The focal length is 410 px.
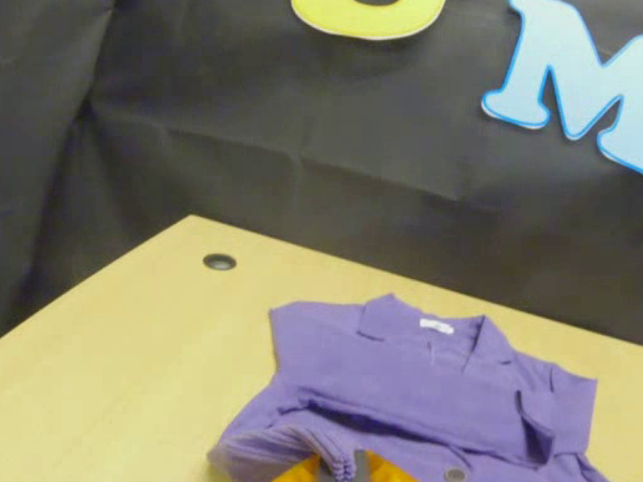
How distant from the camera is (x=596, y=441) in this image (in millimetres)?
391

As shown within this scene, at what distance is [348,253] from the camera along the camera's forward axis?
832mm

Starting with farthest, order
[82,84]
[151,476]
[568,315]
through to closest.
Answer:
[82,84]
[568,315]
[151,476]

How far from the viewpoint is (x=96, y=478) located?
25.9 centimetres

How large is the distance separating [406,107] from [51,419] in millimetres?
767

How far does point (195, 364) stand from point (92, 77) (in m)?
0.96

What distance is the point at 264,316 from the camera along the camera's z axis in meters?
0.57

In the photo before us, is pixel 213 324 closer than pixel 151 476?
No

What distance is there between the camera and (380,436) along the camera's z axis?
37.7 centimetres

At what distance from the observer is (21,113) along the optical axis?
72.2 centimetres

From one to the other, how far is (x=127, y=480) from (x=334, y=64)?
0.80 metres

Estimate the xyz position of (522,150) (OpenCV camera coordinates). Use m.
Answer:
(0.363, -0.197, 0.647)

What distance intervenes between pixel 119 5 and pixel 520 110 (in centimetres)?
102.3

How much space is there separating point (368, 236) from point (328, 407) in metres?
0.47

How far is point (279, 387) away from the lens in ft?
1.36

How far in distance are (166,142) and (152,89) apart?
0.16 meters

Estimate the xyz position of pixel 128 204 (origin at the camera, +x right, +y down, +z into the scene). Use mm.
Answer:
(-519, -120, 986)

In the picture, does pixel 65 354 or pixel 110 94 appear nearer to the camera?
pixel 65 354

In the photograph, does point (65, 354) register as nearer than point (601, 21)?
Yes

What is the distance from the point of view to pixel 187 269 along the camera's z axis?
64.7 centimetres

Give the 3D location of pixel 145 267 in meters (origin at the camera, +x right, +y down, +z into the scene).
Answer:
(-0.298, 0.045, 0.625)

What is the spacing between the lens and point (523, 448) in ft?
1.19

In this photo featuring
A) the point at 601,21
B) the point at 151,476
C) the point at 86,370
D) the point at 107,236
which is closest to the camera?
the point at 151,476
